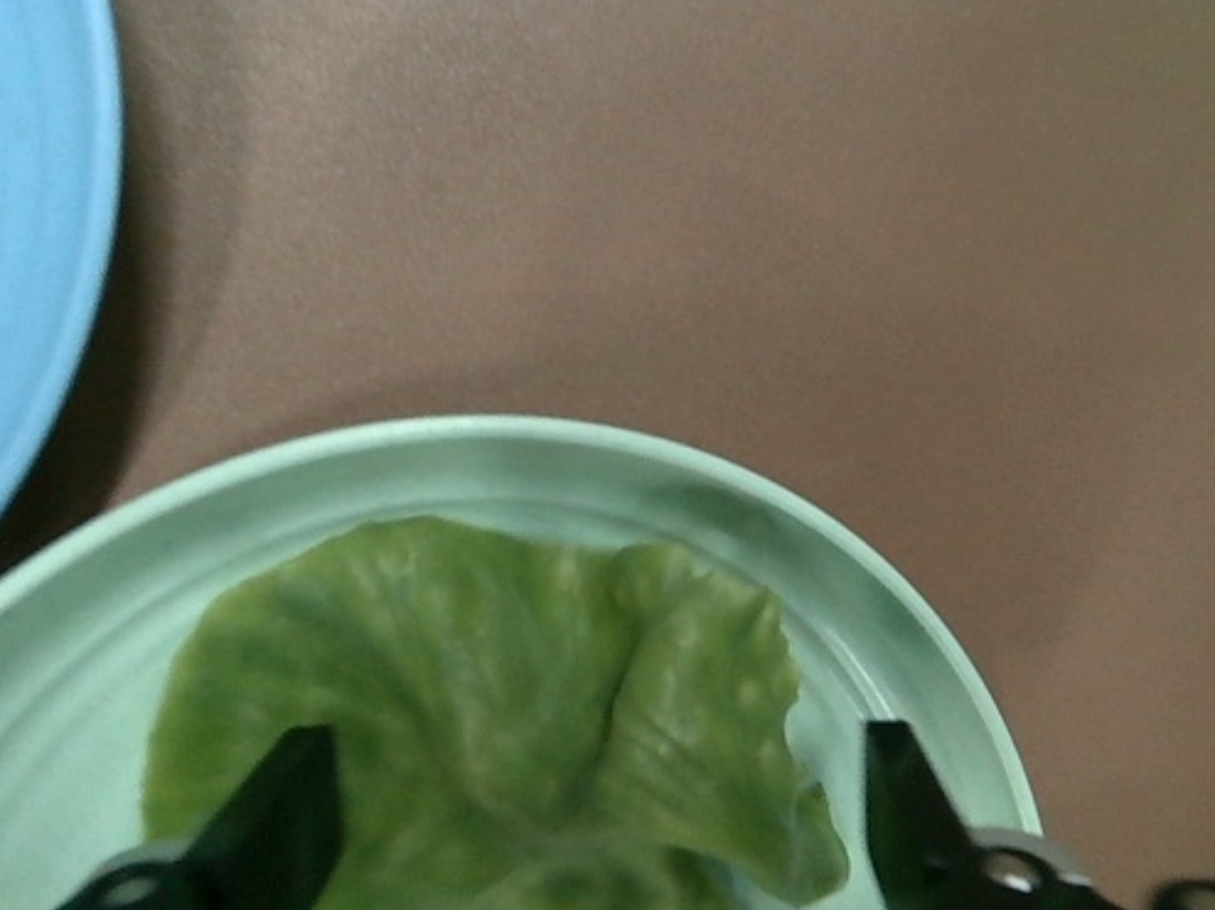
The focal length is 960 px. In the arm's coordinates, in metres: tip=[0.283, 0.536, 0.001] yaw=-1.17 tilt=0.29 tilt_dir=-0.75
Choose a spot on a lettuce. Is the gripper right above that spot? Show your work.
Lettuce: at (502, 748)
Going straight down, the gripper lands at: (602, 738)
Offset right in the picture ≈ -0.018 m
Offset up in the picture ≈ 0.008 m
Picture right, in the arm's axes = (cos(yaw), sin(yaw)) = (cos(-1.17), sin(-1.17)) = (0.390, -0.921)
Picture up, in the arm's axes = (-sin(yaw), cos(yaw)) = (0.921, 0.390)
Move = offset right × picture right + offset up × picture up = -0.018 × (0.390, -0.921) + 0.008 × (0.921, 0.390) = (0.000, 0.020) m
Goal = tip + move = (0.283, 0.536) + (0.000, 0.020) = (0.283, 0.556) m
Distance to move = √(0.000² + 0.020²) = 0.02000 m
Lined up (within 0.02 m)? 0.02000 ≥ 0.02, so no
